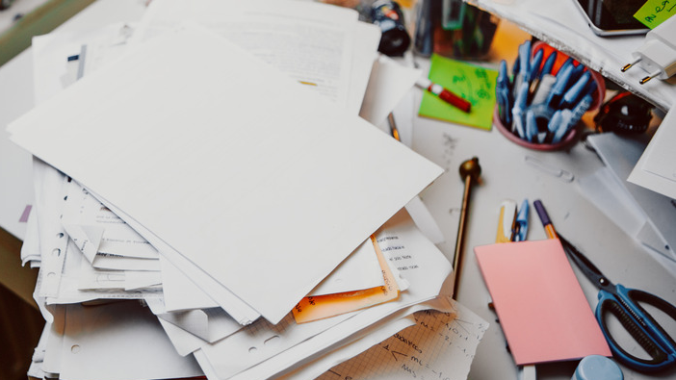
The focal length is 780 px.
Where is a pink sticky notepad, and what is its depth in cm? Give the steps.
Position in the image: (539, 302)
Endpoints: (497, 243), (580, 358)
Apparent span = √((580 − 497)² + (358 − 243)²) = 142 px
Real span ≈ 10.4 cm
Depth = focal length × real span / apparent span = 780 × 10.4 / 142 = 57.1 cm
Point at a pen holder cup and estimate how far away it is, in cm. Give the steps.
Position in the image: (571, 130)
Endpoints: (526, 147), (579, 63)
Apparent span = √((579 − 526)² + (147 − 63)²) = 99 px
Real span ≈ 8.7 cm
Depth = focal length × real span / apparent span = 780 × 8.7 / 99 = 68.5 cm
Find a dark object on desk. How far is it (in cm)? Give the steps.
Position in the image: (469, 180)
Endpoints: (454, 298), (473, 157)
Apparent span = √((473 − 454)² + (298 − 157)²) = 142 px
Real span ≈ 11.8 cm
Depth = focal length × real span / apparent span = 780 × 11.8 / 142 = 64.8 cm
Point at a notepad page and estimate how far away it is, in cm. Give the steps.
Position in the image: (226, 164)
Endpoints: (47, 101), (385, 219)
Apparent span = √((385 − 47)² + (219 − 101)²) = 358 px
Real span ≈ 25.8 cm
Depth = focal length × real span / apparent span = 780 × 25.8 / 358 = 56.2 cm
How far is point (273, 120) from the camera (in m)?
0.587
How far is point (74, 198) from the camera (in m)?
0.545
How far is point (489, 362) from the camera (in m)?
0.560
